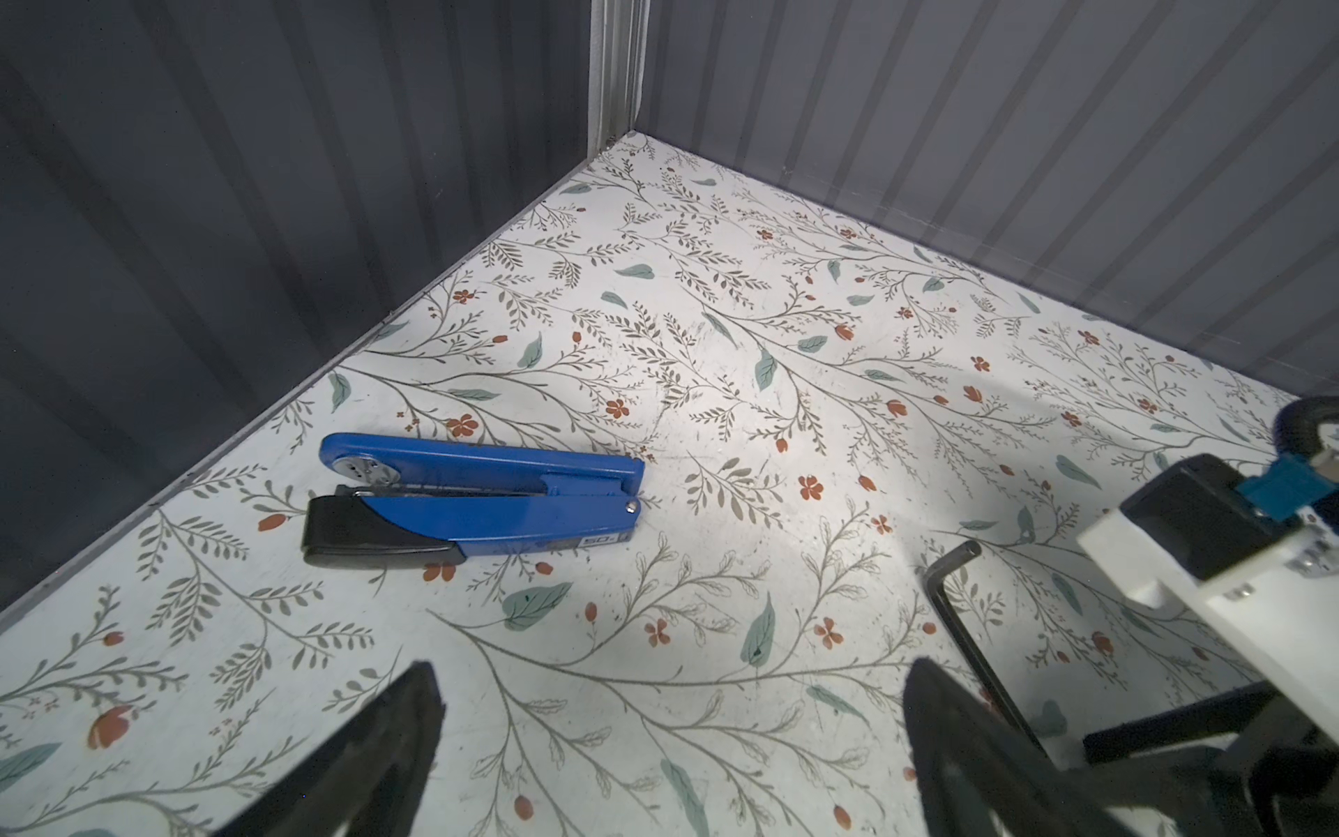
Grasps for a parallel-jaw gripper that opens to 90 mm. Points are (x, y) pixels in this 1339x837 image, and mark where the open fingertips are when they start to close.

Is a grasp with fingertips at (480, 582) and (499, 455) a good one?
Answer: Yes

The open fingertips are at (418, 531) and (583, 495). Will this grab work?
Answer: No

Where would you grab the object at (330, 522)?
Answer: [[503, 596], [506, 443]]

